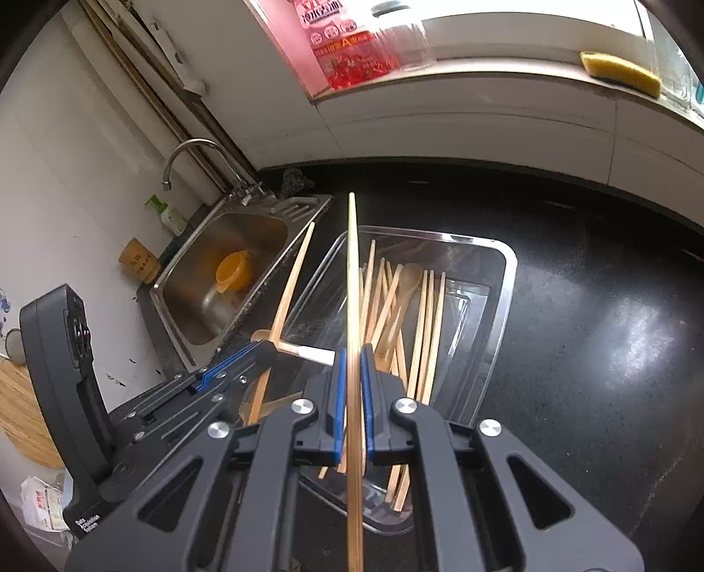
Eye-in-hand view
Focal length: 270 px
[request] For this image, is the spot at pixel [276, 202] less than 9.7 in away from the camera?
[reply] No
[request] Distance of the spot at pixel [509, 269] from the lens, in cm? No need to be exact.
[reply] Its depth is about 21 cm.
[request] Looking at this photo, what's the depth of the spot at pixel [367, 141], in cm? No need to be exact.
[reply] Around 41 cm.
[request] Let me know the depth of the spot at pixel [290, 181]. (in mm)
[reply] It's 493 mm away.
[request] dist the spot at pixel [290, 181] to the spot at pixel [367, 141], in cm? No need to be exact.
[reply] I get 17 cm.
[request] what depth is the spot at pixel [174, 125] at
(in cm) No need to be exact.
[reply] It's about 58 cm away.
